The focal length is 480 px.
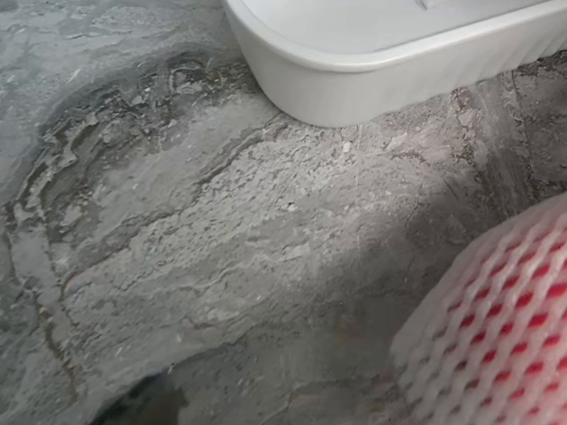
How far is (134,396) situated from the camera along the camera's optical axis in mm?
96

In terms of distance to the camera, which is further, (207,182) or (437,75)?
(207,182)

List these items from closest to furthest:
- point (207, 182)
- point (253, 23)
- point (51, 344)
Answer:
point (253, 23) → point (51, 344) → point (207, 182)

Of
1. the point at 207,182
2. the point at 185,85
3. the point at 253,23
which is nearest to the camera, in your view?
the point at 253,23

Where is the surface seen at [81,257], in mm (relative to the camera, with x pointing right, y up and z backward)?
(-74, -14, -217)

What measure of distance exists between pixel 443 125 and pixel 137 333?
161 mm

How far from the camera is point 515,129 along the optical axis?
0.774 feet

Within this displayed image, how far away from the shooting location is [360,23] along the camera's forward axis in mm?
259

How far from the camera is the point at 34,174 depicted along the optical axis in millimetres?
231

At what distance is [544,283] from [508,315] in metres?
0.015

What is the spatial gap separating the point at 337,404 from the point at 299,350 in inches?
0.93

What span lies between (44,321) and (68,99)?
0.094 m

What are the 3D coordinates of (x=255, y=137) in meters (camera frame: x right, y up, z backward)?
(-0.012, 0.035, -0.236)

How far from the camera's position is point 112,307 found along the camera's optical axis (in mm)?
209

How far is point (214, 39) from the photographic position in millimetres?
259

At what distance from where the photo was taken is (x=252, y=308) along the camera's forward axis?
20.6 centimetres

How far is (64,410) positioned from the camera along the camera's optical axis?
7.73 inches

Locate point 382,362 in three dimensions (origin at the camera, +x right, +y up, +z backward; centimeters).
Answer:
(4.1, -5.5, -19.6)

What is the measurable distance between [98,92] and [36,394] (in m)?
0.120

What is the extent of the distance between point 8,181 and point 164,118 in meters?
0.062

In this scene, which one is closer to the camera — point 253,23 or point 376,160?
point 253,23

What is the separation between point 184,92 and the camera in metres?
0.247

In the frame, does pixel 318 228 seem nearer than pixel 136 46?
Yes
